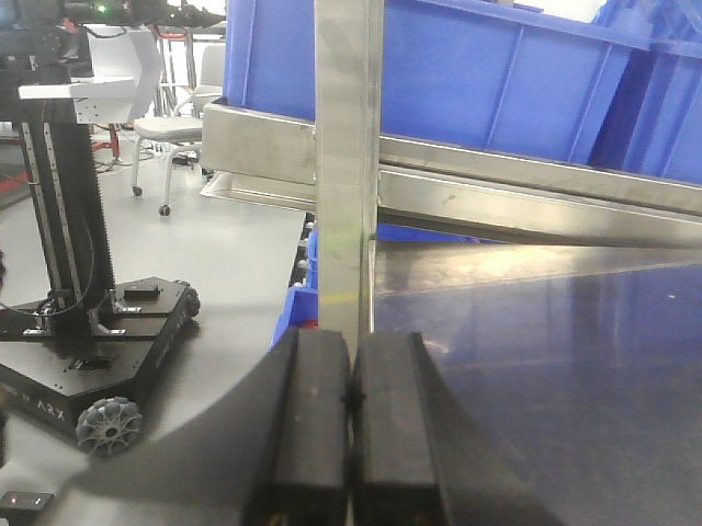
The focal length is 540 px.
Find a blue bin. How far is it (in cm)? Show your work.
Location: (652, 130)
Opposite edges: (646, 173), (669, 40)
Apparent size = sqrt((669 - 646)**2 + (173 - 40)**2) = 135 px
Actual size ~ 14.5 cm
Depth = focal length * actual size / apparent size = 540 * 14.5 / 135 = 58.0 cm
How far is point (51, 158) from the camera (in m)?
1.252
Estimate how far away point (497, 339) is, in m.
0.383
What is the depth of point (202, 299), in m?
1.974
